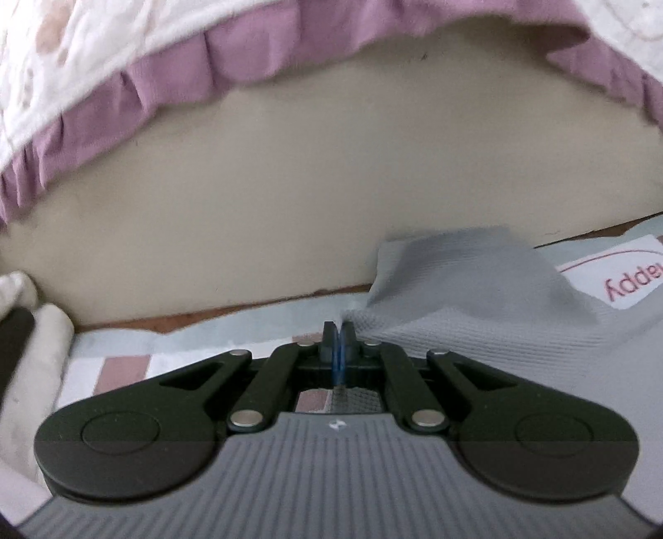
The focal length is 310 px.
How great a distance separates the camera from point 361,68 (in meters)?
0.193

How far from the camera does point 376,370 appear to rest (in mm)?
99

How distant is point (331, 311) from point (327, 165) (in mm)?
123

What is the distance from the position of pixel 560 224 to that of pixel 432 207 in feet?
0.544

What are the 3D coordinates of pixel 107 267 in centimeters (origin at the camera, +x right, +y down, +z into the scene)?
(-26.1, 0.4, 28.0)

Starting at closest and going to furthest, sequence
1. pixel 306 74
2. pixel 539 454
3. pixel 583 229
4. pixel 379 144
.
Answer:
pixel 539 454, pixel 306 74, pixel 379 144, pixel 583 229

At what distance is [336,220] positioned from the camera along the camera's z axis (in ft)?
0.886

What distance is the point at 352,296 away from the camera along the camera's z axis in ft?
0.913

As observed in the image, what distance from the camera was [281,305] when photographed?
0.936 feet

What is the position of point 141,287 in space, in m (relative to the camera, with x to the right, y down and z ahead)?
(-0.222, 0.026, 0.299)

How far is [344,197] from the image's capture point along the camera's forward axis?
0.258 metres

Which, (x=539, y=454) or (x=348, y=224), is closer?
(x=539, y=454)

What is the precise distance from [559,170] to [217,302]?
0.385 metres

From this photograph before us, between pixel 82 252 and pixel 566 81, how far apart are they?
0.524m

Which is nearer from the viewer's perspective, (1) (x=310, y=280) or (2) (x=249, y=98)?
(2) (x=249, y=98)

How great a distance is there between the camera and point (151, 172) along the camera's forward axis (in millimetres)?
227

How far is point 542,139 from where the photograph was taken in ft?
0.737

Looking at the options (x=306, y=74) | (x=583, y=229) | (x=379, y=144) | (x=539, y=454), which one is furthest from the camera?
(x=583, y=229)

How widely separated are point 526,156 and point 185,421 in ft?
1.005

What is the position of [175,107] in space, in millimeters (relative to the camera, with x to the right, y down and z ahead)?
(-124, -120, 191)

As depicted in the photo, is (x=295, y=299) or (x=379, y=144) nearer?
(x=379, y=144)

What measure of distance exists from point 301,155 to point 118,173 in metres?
0.172

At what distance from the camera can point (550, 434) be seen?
0.153 ft
